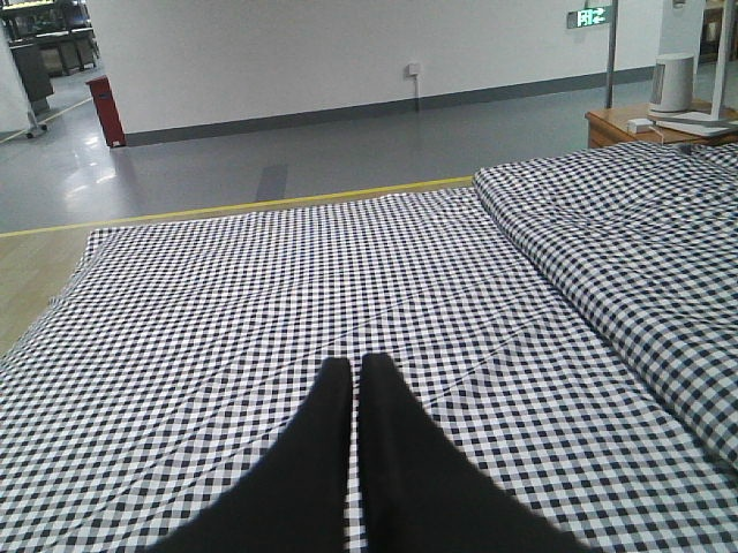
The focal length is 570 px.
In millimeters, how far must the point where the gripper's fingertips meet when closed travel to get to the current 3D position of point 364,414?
22

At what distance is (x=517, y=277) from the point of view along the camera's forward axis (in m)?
1.056

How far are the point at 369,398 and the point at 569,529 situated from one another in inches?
23.26

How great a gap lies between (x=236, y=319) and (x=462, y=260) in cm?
45.6

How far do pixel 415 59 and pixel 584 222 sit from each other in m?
3.751

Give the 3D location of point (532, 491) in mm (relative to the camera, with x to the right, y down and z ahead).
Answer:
(191, 262, 633)

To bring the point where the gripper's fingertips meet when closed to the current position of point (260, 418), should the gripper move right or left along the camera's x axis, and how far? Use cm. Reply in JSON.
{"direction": "left", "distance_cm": 13.5}

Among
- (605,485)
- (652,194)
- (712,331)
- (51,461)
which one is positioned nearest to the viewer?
(605,485)

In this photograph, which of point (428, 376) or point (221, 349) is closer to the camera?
point (428, 376)

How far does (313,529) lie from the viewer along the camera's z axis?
6.1 cm

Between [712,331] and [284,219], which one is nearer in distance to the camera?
[712,331]

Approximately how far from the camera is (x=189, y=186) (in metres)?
3.614

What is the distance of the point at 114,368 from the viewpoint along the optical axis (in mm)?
948

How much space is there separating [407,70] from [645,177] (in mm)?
3619

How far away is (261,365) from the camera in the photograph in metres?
0.900

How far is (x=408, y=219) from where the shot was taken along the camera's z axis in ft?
4.483

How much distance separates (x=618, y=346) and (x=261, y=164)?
3292mm

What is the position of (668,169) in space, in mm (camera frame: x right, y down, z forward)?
(655, -176, 1214)

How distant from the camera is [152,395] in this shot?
86.7 centimetres

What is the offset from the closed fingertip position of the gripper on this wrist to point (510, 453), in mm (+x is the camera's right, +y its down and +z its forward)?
(181, 208, 562)

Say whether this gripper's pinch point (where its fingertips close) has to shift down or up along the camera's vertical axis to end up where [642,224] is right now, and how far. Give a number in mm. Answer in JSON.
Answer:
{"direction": "up", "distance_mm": 83}

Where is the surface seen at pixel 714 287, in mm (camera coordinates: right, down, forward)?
(503, 48, 812)

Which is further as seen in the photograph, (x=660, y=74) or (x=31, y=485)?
(x=660, y=74)

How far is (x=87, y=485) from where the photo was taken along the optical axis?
714mm

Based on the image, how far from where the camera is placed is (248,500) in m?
0.068

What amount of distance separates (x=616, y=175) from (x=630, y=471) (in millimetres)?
776

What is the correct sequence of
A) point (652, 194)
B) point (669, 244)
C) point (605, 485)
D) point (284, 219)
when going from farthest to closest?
point (284, 219) → point (652, 194) → point (669, 244) → point (605, 485)
